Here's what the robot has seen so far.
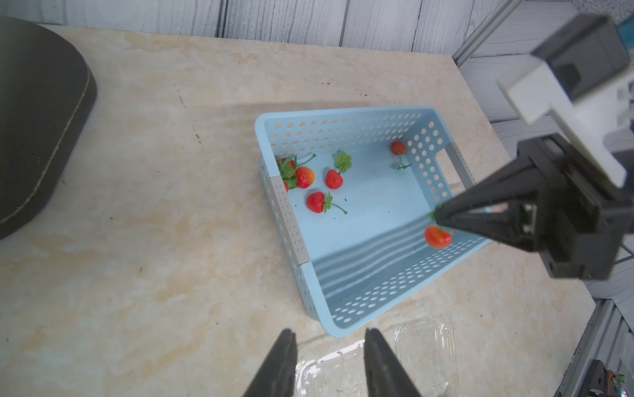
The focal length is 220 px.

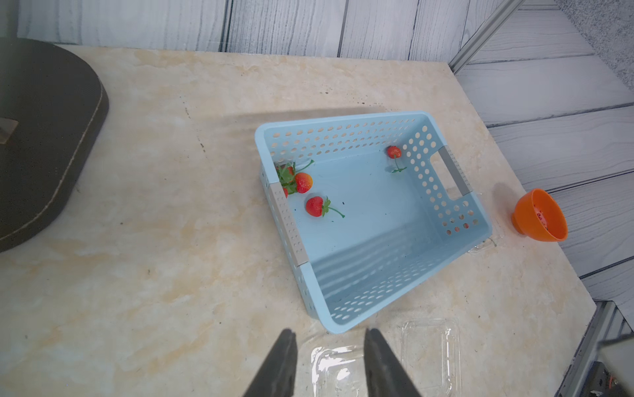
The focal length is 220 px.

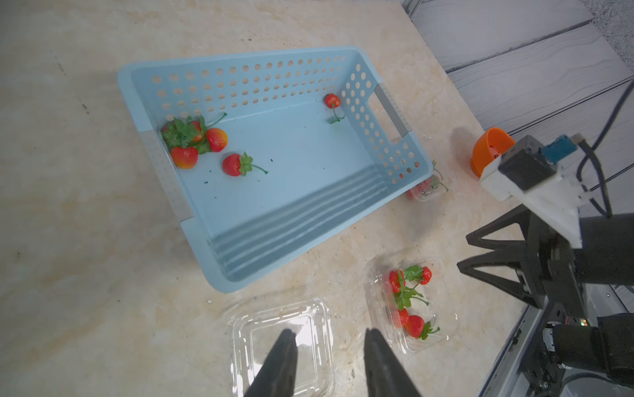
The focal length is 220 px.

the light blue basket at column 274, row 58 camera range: 26cm.
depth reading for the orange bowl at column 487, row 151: 42cm.
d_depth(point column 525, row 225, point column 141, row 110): 5cm.
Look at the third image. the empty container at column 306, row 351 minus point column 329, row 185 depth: -8cm.
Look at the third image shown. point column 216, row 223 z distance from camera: 25cm.
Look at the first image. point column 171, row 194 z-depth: 24cm.
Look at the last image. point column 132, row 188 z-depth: 23cm.
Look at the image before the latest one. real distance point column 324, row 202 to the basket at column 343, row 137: 9cm.
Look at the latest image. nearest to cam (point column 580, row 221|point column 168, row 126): Point column 580, row 221.
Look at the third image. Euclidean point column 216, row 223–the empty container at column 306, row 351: 17cm.
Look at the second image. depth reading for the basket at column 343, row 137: 31cm.
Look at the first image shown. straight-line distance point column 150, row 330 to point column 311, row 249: 17cm.
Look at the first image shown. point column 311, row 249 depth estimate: 28cm.
